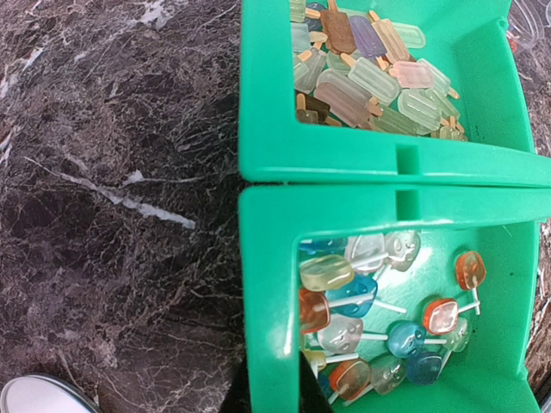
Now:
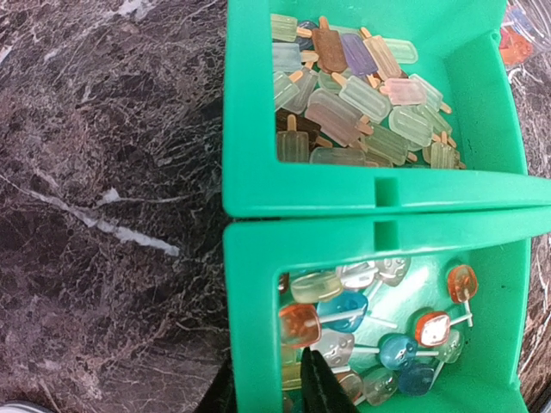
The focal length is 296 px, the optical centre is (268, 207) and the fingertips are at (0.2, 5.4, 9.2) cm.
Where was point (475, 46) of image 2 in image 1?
[483, 33]
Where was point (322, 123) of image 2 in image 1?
[331, 103]
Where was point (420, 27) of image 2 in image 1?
[428, 13]
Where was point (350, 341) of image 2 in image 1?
[359, 326]
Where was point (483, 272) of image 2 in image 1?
[491, 259]
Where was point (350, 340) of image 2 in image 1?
[359, 325]
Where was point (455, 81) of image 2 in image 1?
[463, 67]
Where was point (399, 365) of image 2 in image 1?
[407, 352]
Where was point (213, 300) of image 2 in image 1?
[224, 269]
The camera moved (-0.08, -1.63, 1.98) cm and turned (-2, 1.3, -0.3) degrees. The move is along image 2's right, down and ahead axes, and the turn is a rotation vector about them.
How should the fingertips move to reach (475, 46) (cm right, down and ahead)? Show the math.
In image 1: (483, 33)
Lens distortion: too large to triangulate
Depth: about 13.5 cm
Right of the camera: about 13.1 cm
Down from the camera: about -10.1 cm
Offset = (right, down, depth) - fingertips = (13.1, -10.1, 13.5) - (0.2, 5.4, 9.2) = (12.9, -15.5, 4.3) cm
Would closing now pinch that exact spot? no
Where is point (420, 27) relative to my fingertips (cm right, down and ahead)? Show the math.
In image 1: (428, 13)
Lens distortion: too large to triangulate
Depth: about 13.9 cm
Right of the camera: about 9.2 cm
Down from the camera: about -10.8 cm
Offset = (right, down, depth) - fingertips = (9.2, -10.8, 13.9) - (0.2, 5.4, 9.2) = (9.0, -16.2, 4.7) cm
Would closing now pinch that exact spot? no
